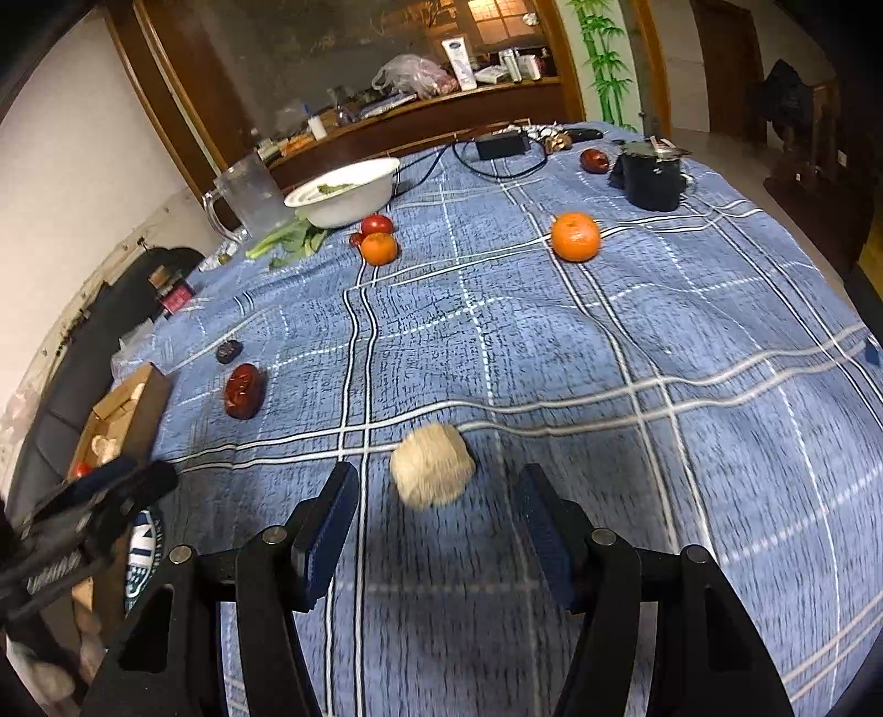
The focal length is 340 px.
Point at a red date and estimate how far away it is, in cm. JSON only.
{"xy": [594, 160], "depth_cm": 28.7}
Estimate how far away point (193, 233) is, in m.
1.25
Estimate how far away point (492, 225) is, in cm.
27.0
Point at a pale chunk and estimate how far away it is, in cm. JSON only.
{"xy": [431, 465], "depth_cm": 12.6}
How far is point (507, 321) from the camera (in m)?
0.18
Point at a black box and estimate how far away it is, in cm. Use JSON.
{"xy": [650, 174], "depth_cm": 20.4}
